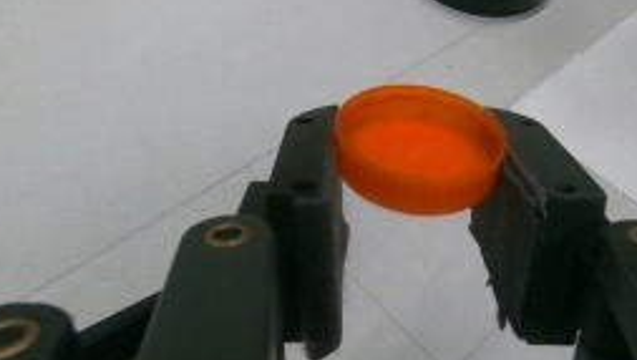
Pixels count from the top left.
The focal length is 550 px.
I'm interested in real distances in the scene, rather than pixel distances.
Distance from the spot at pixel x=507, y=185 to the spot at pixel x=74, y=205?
13 centimeters
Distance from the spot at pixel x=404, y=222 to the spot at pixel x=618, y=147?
9 centimeters
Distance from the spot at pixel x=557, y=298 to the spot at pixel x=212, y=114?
14 centimeters
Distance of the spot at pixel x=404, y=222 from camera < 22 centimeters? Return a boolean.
true
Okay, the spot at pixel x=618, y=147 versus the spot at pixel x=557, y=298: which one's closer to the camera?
the spot at pixel x=557, y=298
